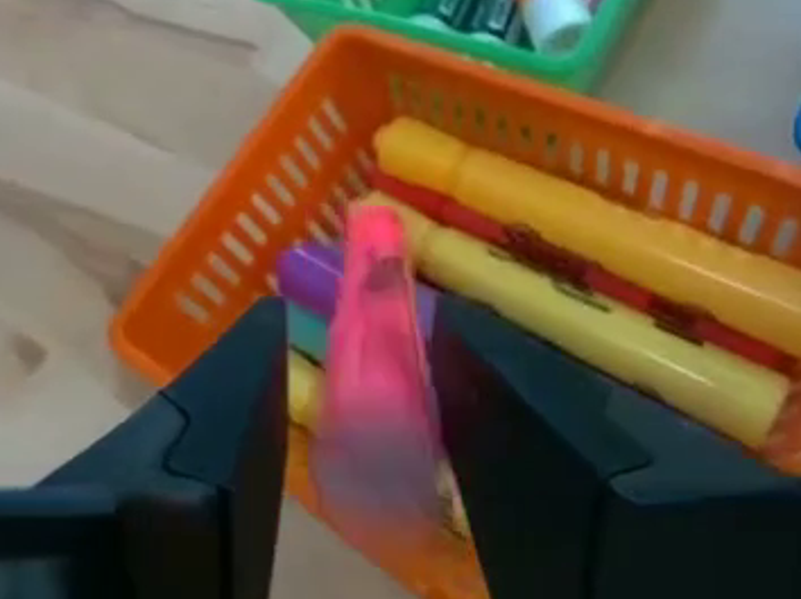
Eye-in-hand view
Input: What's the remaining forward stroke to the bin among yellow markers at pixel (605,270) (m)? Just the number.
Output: 0.072
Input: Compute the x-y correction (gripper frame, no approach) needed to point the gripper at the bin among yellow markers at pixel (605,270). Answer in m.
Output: right: 0.065, down: 0.023
